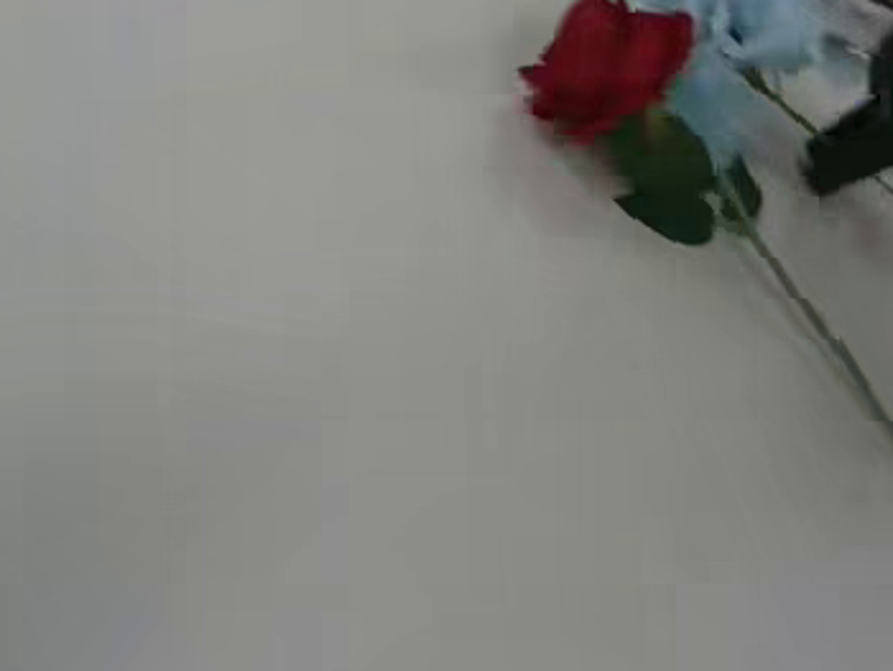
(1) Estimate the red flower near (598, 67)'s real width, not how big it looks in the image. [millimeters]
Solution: 61 millimeters
